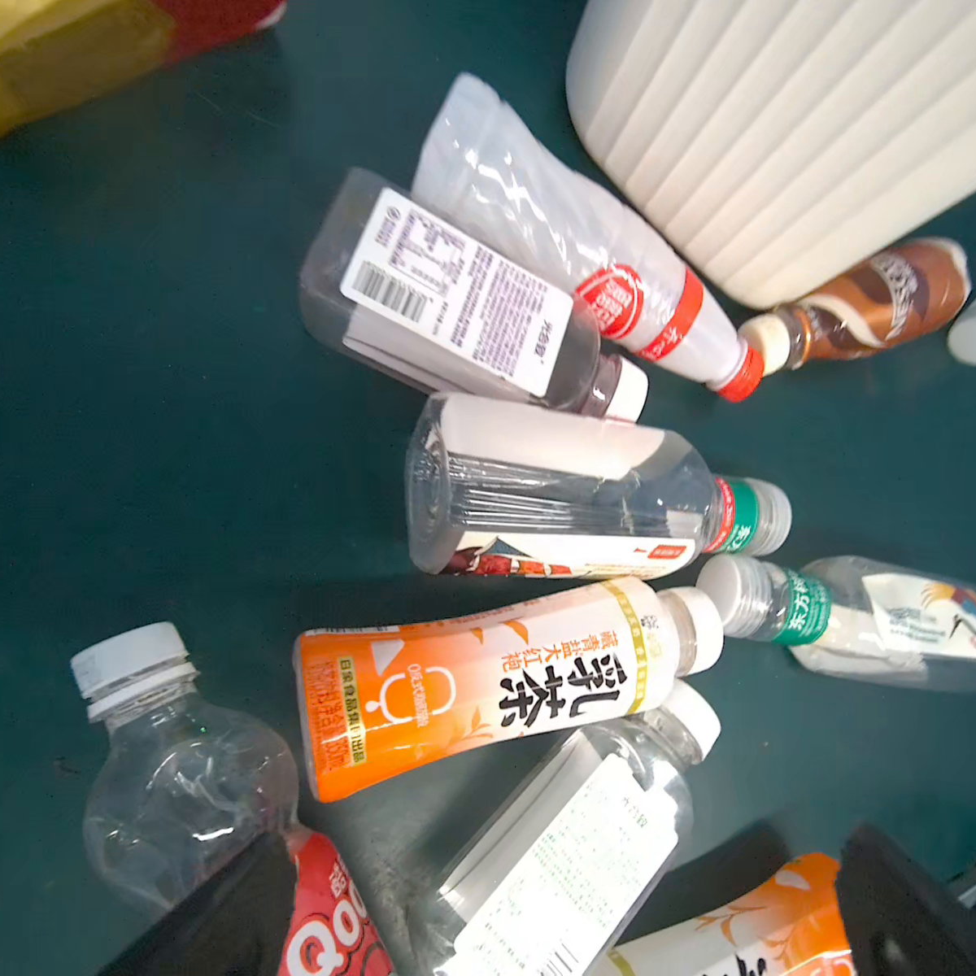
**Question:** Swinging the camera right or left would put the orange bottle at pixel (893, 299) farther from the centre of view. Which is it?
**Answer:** Left

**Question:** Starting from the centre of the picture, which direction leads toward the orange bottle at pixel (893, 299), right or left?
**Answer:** Right

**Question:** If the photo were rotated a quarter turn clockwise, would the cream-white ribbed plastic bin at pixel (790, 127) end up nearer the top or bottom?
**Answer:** Bottom

